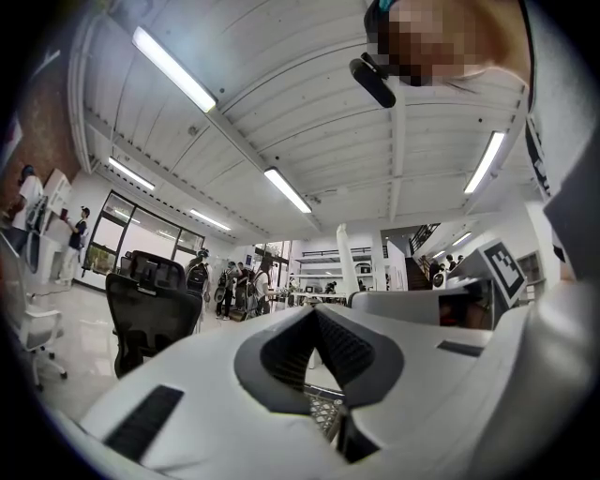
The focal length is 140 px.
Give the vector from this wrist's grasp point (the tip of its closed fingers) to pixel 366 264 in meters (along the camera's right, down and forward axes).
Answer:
(1.256, 0.507, 2.738)

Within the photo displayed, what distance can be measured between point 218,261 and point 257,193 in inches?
95.84

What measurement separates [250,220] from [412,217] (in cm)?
417.6

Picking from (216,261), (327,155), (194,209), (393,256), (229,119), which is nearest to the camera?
(229,119)

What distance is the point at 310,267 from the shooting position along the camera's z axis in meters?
3.409

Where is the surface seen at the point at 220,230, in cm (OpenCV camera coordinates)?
(-267.4, -26.1, 401.2)

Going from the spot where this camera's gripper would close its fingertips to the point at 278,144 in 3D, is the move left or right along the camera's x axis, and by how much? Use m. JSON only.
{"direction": "left", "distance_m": 0.373}

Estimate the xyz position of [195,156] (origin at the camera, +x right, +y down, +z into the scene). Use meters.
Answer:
(-1.778, -1.323, 1.730)

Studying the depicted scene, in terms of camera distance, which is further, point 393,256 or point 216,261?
point 393,256

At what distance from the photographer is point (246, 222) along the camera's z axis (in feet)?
12.259

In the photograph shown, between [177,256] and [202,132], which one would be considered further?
[177,256]

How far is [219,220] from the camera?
11.520ft

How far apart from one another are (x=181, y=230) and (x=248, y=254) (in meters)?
2.151

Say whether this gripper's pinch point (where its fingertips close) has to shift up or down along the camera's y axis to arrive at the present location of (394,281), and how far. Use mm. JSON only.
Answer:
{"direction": "down", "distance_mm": 1716}

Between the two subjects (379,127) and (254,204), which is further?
(254,204)

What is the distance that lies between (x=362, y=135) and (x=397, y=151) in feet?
1.574

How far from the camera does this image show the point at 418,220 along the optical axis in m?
2.830

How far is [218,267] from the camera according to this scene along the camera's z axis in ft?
11.808

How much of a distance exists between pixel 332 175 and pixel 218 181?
2080mm

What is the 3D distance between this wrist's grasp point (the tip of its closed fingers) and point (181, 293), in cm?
73.7

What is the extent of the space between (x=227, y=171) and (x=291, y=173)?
110.1 cm

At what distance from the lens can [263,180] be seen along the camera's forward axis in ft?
7.520

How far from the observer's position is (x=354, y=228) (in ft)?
11.325

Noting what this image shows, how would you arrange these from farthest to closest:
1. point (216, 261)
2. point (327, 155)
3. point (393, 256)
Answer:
point (393, 256), point (216, 261), point (327, 155)

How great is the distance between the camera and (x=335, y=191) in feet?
8.086

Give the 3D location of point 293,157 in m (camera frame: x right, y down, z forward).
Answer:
(-0.179, -1.158, 1.838)

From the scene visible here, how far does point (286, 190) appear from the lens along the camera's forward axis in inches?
80.12
